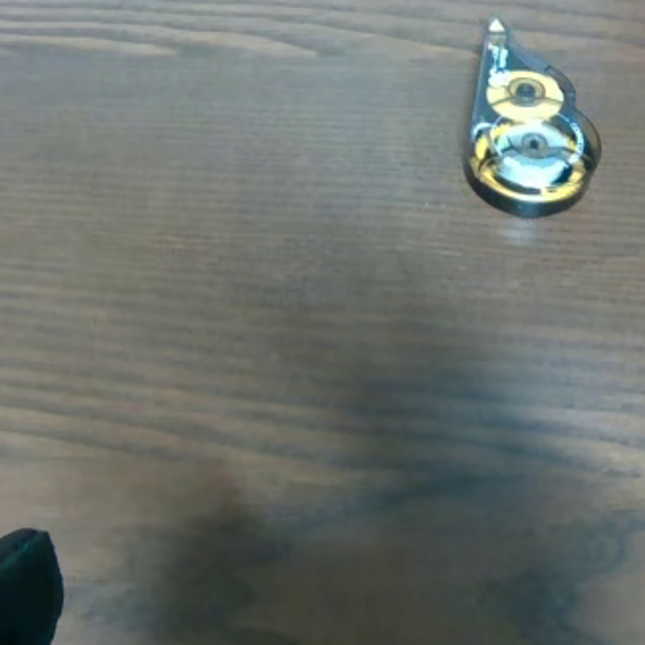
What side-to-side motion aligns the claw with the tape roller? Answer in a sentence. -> Lining my fingers up with the tape roller takes a sideways move of 2.5 in to the right.
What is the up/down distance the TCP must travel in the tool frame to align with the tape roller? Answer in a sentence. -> On the wrist cam picture, the tape roller is away from where the fingers aim, vertically, by 1.2 in up.
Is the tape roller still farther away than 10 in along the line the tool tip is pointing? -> no
